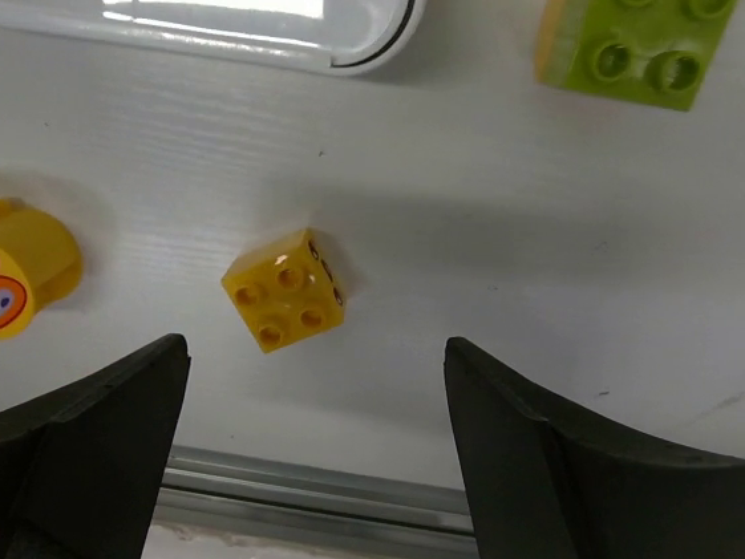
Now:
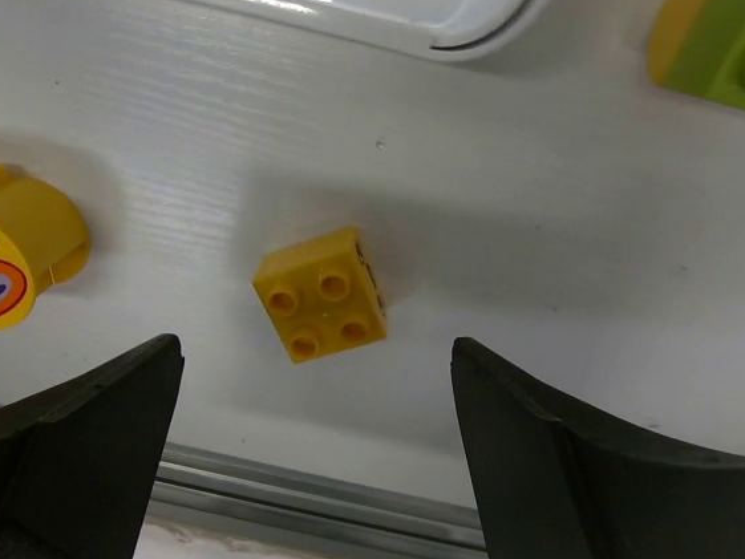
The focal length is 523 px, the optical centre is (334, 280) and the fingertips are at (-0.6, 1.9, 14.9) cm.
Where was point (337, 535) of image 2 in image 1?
[329, 526]
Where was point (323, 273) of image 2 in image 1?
[279, 268]
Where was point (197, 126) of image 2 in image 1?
[166, 152]
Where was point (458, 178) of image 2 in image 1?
[390, 176]
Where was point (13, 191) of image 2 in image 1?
[14, 219]
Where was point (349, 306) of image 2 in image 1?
[305, 295]
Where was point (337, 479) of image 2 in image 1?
[325, 469]
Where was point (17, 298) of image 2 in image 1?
[19, 309]
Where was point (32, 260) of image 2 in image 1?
[30, 275]
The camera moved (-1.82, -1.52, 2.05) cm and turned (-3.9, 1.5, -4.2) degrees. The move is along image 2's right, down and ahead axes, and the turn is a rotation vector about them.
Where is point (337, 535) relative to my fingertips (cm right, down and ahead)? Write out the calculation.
Same point in image 1: (329, 526)
Lens distortion: small
Corrected for the turn = (329, 526) rotated by (3.9, -1.5, 4.2) degrees = (299, 483)
Disparity in y = 483 - 535 = -52 px
Pixels from centre = 483 - 280 = 203 px
Depth = (focal length * move down - pixels from centre * move ahead) / disparity = (523 * (-1.52) - 203 * 2.05) / (-52) = (-794.96 - 416.15) / (-52) = -1211.11 / (-52) = 23.3 cm
Right of the camera ≈ 0.2 cm
Down from the camera ≈ 11.5 cm
Offset = (right, down, depth) - fingertips = (0.2, 11.5, 23.3) - (-0.6, 1.9, 14.9) = (0.8, 9.6, 8.4) cm
Between the fingers? no
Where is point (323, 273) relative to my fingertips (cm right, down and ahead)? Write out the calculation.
Same point in image 1: (279, 268)
Lens distortion: small
Corrected for the turn = (279, 268) rotated by (3.9, -1.5, 4.2) degrees = (267, 228)
Disparity in x = 267 - 323 = -56 px
Pixels from centre = 267 - 334 = -67 px
Depth = (focal length * move right - pixels from centre * move ahead) / disparity = (523 * (-1.82) - (-67) * 2.05) / (-56) = (-951.86 - (-137.35)) / (-56) = -814.51 / (-56) = 14.5 cm
Right of the camera = (x - centre x) * depth / focal length = (323 - 334) * 14.5 / 523 = -0.3 cm
Down from the camera = (y - centre y) * depth / focal length = (273 - 280) * 14.5 / 523 = -0.2 cm
Offset = (right, down, depth) - fingertips = (-0.3, -0.2, 14.5) - (-0.6, 1.9, 14.9) = (0.3, -2.1, -0.4) cm
Between the fingers? maybe
